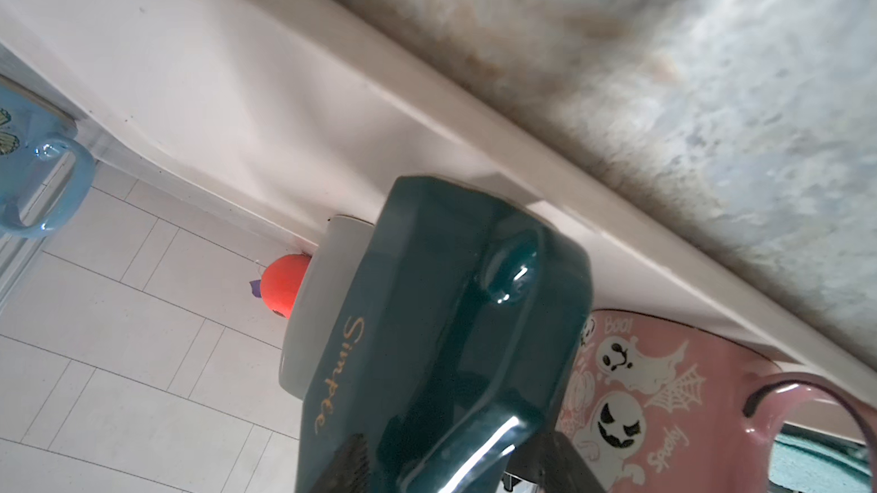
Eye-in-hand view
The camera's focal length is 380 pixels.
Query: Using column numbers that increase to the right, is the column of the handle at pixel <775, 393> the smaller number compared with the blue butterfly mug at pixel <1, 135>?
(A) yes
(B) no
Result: B
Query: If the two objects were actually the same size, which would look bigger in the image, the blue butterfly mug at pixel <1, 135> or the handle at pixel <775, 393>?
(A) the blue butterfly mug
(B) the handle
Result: B
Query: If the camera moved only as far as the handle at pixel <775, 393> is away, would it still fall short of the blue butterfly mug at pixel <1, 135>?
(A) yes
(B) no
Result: A
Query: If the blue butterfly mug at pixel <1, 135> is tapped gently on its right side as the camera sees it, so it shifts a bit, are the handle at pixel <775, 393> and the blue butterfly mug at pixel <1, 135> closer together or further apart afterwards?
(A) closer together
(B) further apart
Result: B
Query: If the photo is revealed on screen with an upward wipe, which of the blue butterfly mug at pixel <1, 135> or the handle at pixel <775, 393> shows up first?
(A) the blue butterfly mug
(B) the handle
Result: B
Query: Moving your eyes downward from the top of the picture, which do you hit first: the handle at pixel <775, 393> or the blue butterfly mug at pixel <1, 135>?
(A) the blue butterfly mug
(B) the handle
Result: A
